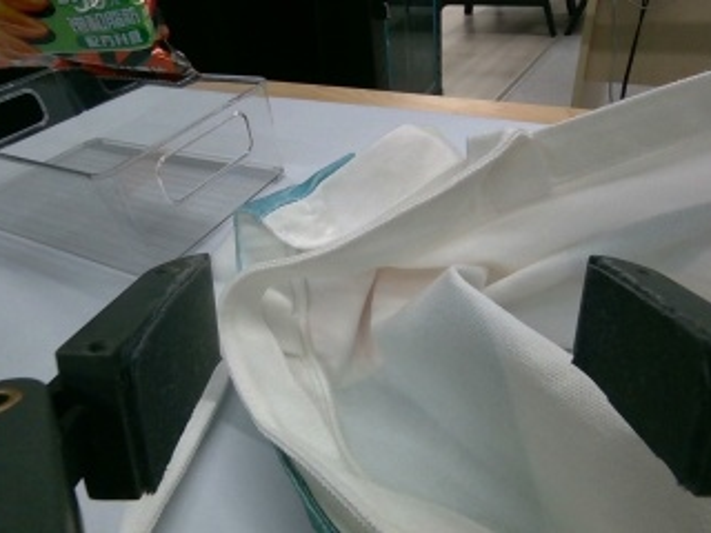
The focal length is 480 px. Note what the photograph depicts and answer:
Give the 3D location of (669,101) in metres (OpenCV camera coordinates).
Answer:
(0.103, -0.054, 0.153)

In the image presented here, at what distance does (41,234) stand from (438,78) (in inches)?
81.33

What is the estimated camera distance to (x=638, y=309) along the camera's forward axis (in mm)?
79

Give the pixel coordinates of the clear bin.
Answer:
(109,176)

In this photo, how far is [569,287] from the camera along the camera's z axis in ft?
0.628

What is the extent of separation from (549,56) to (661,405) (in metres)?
3.036

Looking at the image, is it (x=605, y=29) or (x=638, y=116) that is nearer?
(x=638, y=116)

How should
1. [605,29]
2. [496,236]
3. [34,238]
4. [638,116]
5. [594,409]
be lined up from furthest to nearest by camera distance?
[605,29] → [34,238] → [496,236] → [638,116] → [594,409]

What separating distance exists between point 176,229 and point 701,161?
0.310m

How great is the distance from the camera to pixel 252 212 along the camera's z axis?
221 mm

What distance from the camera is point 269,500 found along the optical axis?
0.617ft

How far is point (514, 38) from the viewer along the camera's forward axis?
3032mm

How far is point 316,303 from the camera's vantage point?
21.8 centimetres

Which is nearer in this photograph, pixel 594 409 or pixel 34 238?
pixel 594 409

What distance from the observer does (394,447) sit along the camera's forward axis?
0.611ft

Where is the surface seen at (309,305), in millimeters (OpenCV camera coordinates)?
(-20, 17, 218)

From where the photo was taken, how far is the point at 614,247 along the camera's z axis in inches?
7.03

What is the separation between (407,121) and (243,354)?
1.101 ft
